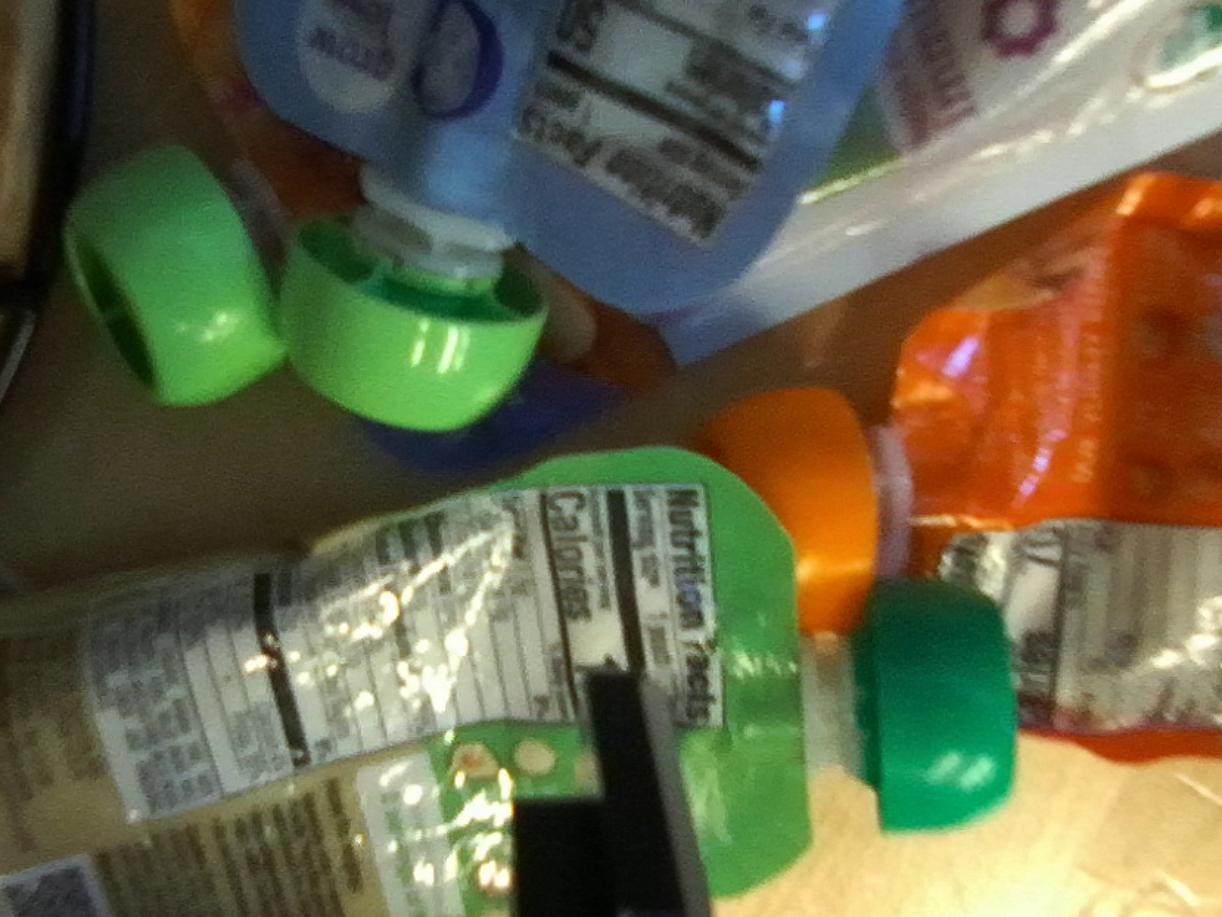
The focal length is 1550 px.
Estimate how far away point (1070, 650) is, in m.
0.205
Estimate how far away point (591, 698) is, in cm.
13.8
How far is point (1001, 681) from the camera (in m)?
0.185
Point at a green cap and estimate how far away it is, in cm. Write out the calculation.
Pixel: (929, 643)
Opposite edges: (924, 580), (946, 825)
Span in the image = sqrt((946 - 924)**2 + (825 - 580)**2) = 246 px
Physical span ~ 3.0 cm
Depth = focal length * physical span / span in the image = 1550 * 3.0 / 246 = 18.9 cm
